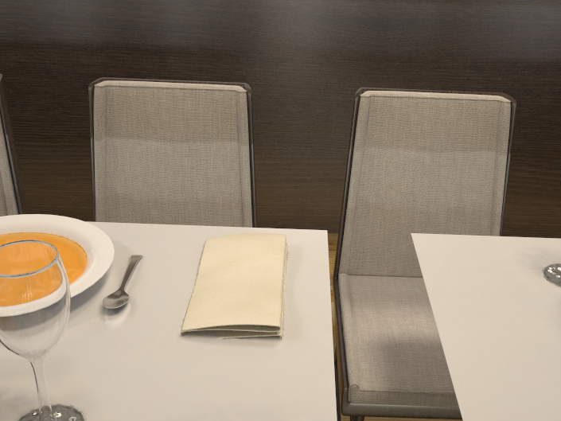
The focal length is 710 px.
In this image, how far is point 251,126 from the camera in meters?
1.61

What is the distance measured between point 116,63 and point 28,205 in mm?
725

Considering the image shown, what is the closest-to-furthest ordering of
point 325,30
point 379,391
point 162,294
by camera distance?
point 162,294 → point 379,391 → point 325,30

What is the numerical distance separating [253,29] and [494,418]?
197 centimetres

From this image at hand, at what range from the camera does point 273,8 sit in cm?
253

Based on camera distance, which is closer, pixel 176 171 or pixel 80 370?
pixel 80 370

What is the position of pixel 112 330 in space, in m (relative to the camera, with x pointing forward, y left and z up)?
(1.00, 0.24, -0.17)

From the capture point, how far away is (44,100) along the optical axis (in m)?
2.71

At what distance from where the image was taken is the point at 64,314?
741mm

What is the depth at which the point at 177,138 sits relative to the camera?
5.31ft

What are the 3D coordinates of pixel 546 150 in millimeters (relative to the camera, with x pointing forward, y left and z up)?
(2721, -1038, 233)

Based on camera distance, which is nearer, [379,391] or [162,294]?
[162,294]

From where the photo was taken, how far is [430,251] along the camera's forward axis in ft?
4.03

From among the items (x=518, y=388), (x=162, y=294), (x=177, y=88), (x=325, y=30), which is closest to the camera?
(x=518, y=388)

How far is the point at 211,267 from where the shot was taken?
1.15m

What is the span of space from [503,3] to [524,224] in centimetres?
90

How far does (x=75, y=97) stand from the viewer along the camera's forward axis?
270 centimetres

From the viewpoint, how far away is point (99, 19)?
8.42 feet

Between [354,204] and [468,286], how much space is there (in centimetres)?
57

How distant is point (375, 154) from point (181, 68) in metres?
1.23

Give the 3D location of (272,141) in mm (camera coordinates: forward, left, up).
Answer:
(2747, 30, 269)

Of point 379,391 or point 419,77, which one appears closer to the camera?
point 379,391

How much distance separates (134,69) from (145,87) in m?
1.10
